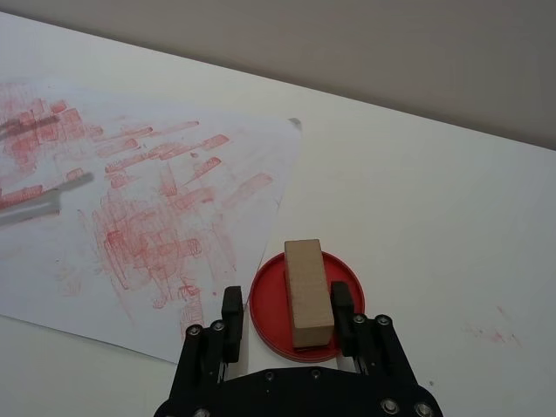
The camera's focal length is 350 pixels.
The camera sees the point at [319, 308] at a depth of 6.4 inches.
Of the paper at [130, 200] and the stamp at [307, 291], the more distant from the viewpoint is the paper.
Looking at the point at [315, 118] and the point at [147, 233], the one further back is the point at [315, 118].
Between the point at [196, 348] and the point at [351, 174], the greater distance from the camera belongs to the point at [351, 174].
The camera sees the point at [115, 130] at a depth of 11.2 inches.
